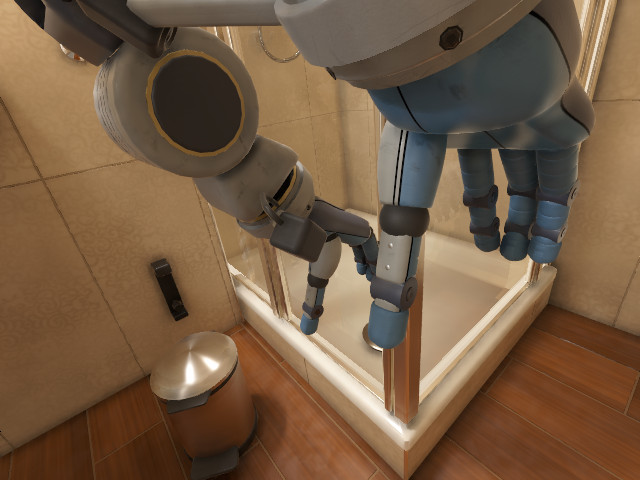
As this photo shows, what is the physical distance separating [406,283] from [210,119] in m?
0.121

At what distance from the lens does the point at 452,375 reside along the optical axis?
64.1 centimetres

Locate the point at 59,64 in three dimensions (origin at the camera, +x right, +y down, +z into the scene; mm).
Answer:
(-525, -354, 621)

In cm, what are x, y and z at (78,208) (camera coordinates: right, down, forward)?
(-55.3, -7.2, 70.5)

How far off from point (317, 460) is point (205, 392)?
291 millimetres

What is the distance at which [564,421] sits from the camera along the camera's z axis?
2.189 feet

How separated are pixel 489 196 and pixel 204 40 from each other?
0.522ft

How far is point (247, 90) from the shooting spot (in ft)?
0.536

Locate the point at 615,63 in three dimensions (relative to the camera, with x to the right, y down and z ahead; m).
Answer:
(0.662, -0.395, 0.690)

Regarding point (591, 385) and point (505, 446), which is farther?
point (591, 385)

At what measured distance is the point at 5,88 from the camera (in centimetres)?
58.4

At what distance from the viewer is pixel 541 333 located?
88.9 centimetres

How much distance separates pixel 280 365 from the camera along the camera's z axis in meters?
0.896

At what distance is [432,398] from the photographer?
601mm

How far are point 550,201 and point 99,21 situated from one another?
0.196 metres

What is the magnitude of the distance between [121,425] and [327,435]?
0.528 meters

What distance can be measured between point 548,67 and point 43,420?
1.144m

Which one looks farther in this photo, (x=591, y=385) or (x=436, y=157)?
(x=591, y=385)

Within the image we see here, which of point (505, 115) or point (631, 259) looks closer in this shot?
point (505, 115)

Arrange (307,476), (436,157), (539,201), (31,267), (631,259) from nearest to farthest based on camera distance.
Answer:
(436,157)
(539,201)
(307,476)
(31,267)
(631,259)

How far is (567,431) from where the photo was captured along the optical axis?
2.129 feet

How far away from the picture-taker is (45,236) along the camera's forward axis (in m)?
0.682

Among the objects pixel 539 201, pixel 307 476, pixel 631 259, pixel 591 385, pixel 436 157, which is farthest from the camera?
pixel 631 259
